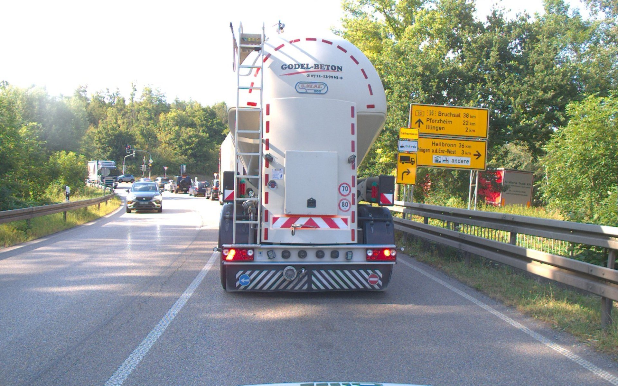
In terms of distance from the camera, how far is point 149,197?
91.5 ft

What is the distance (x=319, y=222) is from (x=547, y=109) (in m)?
19.9

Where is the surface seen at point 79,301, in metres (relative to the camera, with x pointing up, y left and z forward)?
(-1.40, 3.09, 6.84)

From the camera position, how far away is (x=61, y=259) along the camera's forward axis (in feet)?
35.2

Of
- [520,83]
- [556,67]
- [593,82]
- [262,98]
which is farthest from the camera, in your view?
[593,82]

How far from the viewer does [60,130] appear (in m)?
46.2

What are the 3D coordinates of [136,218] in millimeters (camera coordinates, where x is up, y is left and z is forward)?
(-1234, 8007, 23442)

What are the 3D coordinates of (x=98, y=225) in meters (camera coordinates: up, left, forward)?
(-1.28, 8.04, 19.34)

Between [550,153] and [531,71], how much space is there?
1009 centimetres

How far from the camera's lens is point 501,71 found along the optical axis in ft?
81.2

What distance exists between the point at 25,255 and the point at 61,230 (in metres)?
6.16

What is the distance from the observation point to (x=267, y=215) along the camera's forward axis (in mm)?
7196

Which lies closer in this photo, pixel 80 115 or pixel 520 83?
pixel 520 83

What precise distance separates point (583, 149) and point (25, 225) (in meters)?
16.0

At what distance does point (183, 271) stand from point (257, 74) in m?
3.77

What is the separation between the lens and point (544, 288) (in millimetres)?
7956

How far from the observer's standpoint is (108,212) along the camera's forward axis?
26904mm

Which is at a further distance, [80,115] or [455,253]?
[80,115]

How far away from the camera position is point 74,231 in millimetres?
17460

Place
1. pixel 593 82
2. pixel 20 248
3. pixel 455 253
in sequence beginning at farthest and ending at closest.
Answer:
pixel 593 82 → pixel 20 248 → pixel 455 253

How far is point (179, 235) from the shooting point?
1610 centimetres

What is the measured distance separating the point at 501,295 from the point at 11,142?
1792 cm
